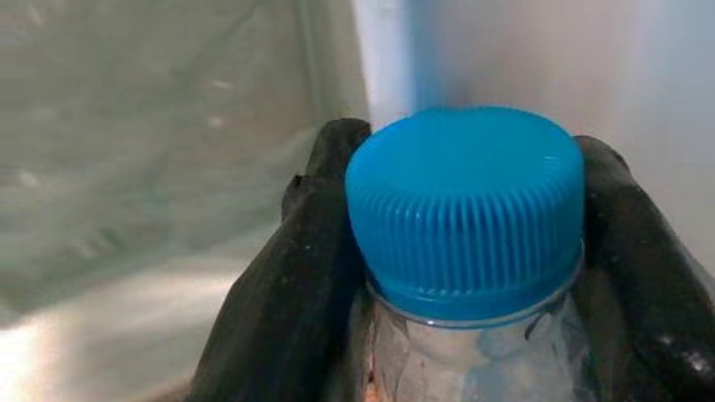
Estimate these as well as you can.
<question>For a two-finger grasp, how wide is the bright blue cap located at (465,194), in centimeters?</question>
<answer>2.9 cm</answer>
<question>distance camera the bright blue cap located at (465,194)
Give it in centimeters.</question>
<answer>6.1 cm</answer>
